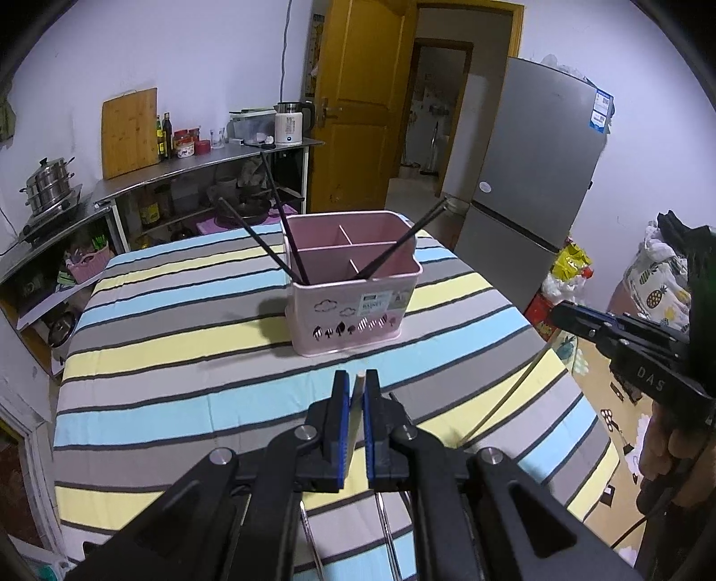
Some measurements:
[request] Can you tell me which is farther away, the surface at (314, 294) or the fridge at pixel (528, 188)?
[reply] the fridge at pixel (528, 188)
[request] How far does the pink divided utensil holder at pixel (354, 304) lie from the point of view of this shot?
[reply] about 29.7 centimetres
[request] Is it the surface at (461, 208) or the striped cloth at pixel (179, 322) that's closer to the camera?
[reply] the striped cloth at pixel (179, 322)
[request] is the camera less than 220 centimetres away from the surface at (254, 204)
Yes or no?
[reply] yes
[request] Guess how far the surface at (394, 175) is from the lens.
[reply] about 327.2 centimetres
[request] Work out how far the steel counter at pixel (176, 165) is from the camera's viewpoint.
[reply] about 92.8 centimetres
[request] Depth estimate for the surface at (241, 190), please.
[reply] about 140.4 centimetres
